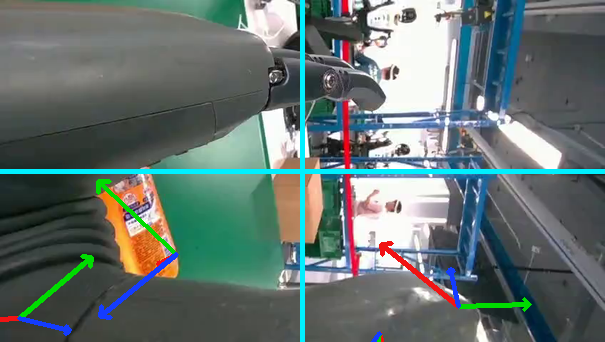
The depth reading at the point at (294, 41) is 1022 millimetres.
